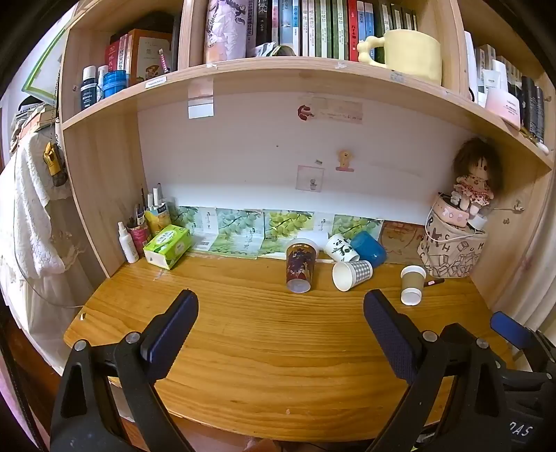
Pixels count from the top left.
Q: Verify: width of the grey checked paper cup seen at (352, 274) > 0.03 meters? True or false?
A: true
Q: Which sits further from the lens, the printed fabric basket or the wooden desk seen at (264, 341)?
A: Probably the printed fabric basket.
